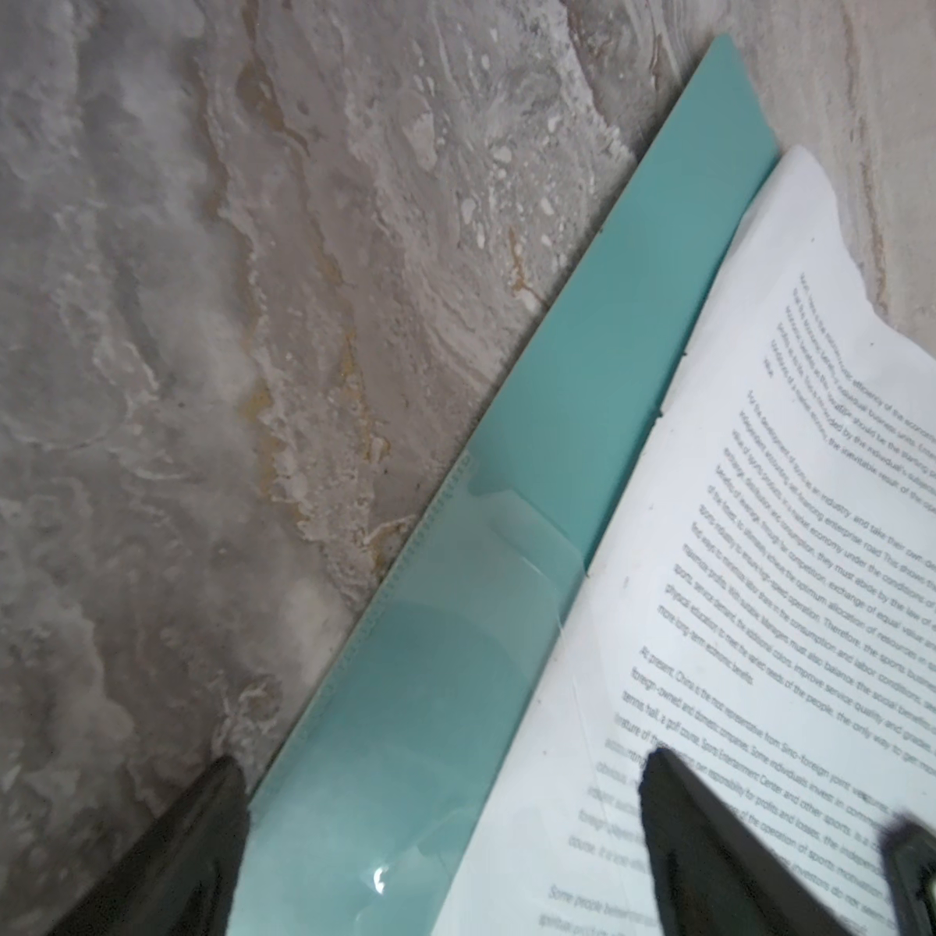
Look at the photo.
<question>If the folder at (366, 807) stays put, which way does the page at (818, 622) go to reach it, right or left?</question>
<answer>left</answer>
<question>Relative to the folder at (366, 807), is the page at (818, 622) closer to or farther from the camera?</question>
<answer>farther</answer>
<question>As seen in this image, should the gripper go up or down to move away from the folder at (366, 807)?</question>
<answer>up</answer>
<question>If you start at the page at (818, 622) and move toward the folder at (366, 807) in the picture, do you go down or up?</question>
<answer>down</answer>
